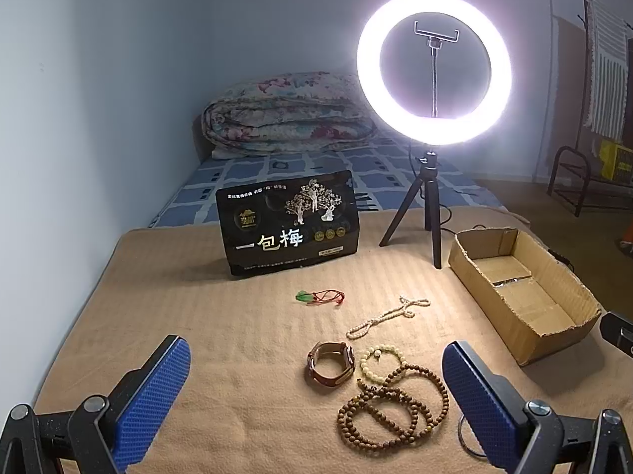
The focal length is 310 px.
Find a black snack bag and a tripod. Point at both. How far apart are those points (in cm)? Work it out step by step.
Black snack bag: at (296, 221), depth ≈ 51.3 cm
Tripod: at (429, 167), depth ≈ 49.0 cm
Difference in the image plane ≈ 24.8 cm
Depth difference = 51.3 − 49.0 = 2.3 cm
Straight-line distance = √(difference in the image plane² + depth difference²) = √(24.8² + 2.3²) = 24.9 cm
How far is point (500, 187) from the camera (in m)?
1.75
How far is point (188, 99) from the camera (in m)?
1.01
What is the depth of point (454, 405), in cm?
29.8
